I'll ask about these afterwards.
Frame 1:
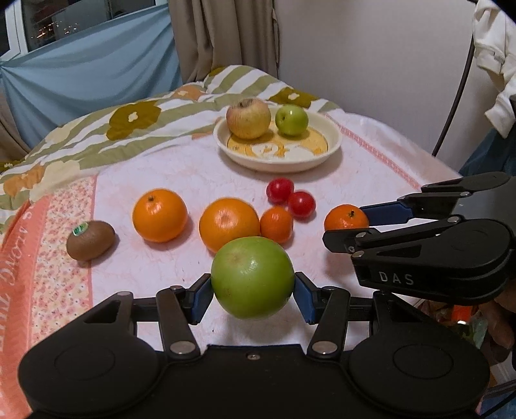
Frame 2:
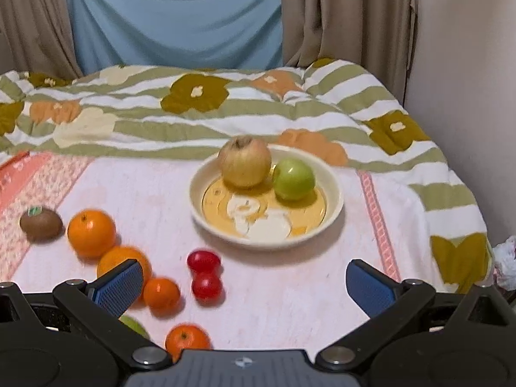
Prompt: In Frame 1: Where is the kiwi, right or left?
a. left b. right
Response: a. left

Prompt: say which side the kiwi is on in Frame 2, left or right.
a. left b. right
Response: a. left

